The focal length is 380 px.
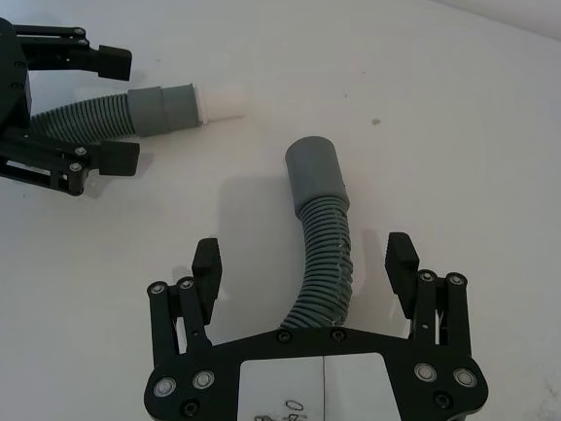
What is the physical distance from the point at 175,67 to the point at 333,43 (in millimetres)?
102

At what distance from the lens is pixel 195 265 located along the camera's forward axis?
156 millimetres

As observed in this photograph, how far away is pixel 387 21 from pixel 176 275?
0.712 ft

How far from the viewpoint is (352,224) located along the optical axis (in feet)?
0.60

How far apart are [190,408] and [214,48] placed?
214 mm

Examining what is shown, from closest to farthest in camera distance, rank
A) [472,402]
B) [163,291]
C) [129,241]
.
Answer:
[472,402]
[163,291]
[129,241]

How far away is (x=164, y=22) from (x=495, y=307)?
0.849 ft

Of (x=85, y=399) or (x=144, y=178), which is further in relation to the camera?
(x=144, y=178)

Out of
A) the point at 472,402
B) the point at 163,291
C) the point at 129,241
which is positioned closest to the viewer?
the point at 472,402

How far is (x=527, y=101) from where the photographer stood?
223 millimetres

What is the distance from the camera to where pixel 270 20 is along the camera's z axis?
258 mm

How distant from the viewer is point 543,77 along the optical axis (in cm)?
23.3

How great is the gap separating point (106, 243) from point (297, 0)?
0.21 m

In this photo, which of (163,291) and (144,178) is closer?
(163,291)

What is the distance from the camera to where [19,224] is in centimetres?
18.5

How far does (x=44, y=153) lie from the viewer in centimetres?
15.7

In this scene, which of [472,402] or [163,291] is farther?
[163,291]

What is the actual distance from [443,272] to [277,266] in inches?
2.99

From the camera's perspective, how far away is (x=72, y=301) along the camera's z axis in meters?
0.17

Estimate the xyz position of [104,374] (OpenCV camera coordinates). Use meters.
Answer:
(-0.070, 0.066, 0.153)

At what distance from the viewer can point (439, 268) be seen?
0.567 feet

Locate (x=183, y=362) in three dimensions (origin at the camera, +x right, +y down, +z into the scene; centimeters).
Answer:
(-2.8, 4.3, 11.0)

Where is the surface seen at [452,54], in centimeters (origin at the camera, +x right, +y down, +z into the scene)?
(11.1, -10.1, 24.2)
